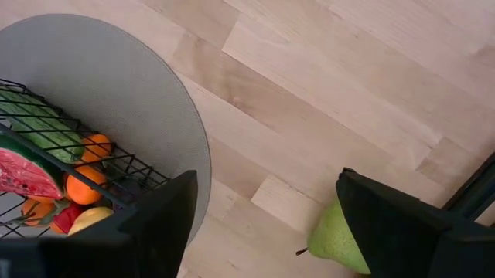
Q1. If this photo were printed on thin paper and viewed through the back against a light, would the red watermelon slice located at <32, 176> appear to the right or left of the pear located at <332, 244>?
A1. right

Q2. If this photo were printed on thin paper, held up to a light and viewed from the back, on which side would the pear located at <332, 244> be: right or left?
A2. left

